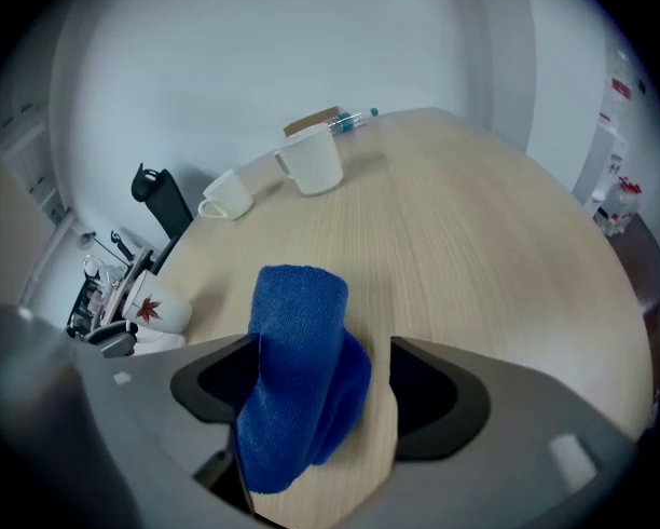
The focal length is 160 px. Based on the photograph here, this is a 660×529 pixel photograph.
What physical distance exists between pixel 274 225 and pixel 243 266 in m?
0.087

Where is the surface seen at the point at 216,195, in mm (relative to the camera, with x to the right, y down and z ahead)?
(-240, -143, 283)

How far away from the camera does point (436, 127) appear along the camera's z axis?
299mm

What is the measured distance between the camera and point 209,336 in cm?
18.1

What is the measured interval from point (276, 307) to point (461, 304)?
141 mm

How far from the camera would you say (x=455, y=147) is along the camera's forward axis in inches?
8.97

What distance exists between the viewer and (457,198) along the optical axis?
6.57 inches

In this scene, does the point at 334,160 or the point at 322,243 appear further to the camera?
the point at 334,160

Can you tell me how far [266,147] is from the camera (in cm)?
67.9

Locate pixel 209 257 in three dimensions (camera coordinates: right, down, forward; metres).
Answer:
(-0.253, -0.013, 0.295)

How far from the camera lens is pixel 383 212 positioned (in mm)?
196

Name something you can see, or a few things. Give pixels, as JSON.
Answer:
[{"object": "cloth", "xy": [300, 355]}]

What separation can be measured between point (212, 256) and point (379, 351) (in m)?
0.341

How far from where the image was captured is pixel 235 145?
2.167ft

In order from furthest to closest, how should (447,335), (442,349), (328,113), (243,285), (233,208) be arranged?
(328,113) → (233,208) → (243,285) → (447,335) → (442,349)

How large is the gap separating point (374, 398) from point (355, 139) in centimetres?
53.0

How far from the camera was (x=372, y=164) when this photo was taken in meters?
0.271

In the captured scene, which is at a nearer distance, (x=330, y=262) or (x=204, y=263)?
(x=330, y=262)
